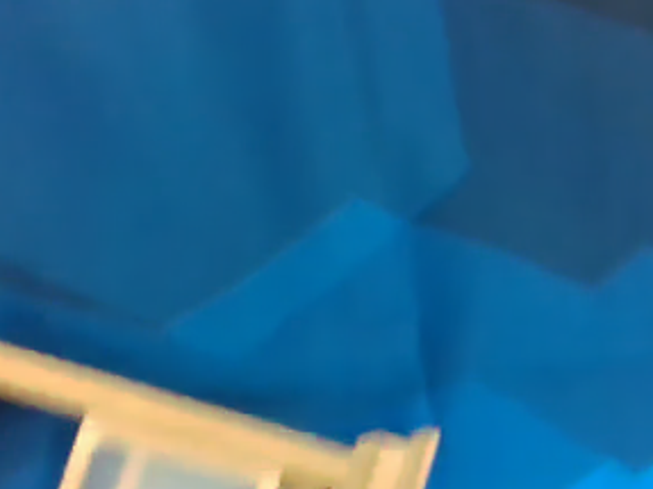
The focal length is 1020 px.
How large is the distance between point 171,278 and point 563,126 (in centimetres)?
13.1

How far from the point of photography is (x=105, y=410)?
0.30 meters

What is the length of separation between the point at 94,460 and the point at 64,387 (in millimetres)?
23

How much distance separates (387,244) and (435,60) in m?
0.06

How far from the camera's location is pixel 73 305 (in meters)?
0.31

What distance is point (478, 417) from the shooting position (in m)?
0.31

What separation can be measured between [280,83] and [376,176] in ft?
0.13

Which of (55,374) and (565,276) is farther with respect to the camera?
(565,276)

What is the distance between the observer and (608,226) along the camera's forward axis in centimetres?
32.2

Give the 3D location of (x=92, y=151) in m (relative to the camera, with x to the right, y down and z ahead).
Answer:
(-0.070, -0.028, 0.311)

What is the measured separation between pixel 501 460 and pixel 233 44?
15.2cm

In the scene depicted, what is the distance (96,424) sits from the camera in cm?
30.0

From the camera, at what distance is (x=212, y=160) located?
314 millimetres

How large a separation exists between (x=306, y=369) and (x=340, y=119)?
78mm

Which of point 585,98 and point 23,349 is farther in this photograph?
point 585,98

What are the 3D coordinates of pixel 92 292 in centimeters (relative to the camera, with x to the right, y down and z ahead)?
(-7.0, 1.4, 30.8)

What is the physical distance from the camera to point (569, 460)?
1.032ft

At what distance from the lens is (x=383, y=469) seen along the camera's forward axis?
0.29 m

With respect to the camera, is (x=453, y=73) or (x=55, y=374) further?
(x=453, y=73)

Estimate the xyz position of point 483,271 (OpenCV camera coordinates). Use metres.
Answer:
(0.049, 0.008, 0.318)

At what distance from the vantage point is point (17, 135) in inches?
12.20
